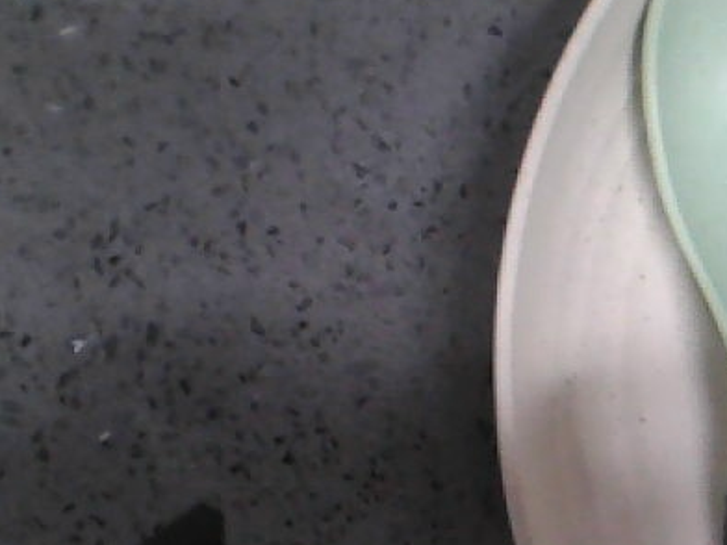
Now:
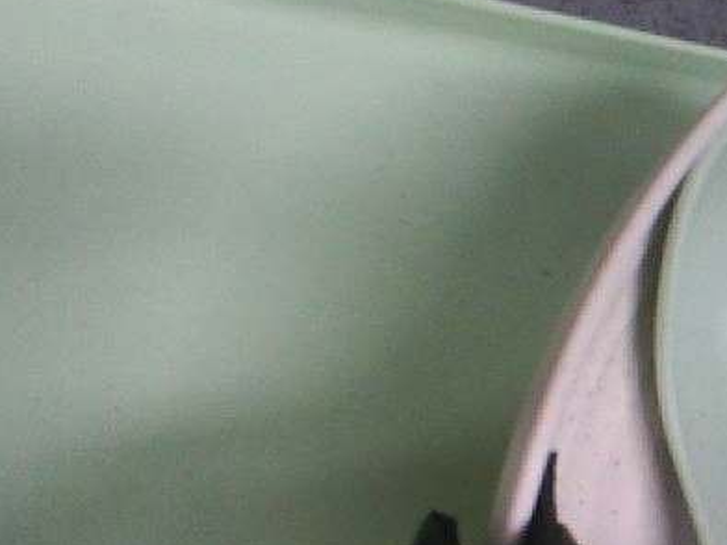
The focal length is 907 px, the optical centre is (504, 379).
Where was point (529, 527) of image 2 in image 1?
on the gripper
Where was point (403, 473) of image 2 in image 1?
out of view
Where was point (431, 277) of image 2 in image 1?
out of view
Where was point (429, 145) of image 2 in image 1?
out of view
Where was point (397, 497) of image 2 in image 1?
out of view
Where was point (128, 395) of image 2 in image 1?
out of view
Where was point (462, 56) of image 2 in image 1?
out of view
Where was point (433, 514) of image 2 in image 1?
on the gripper
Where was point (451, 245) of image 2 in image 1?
out of view
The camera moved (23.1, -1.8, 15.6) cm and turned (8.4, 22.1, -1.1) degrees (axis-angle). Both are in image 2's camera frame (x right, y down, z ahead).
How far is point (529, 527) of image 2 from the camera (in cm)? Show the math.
Same point in image 1: it moves with the camera, so can't triangulate
Depth ≈ 11.5 cm
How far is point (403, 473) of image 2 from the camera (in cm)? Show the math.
Same point in image 1: out of view, so can't triangulate
Depth ≈ 20.5 cm
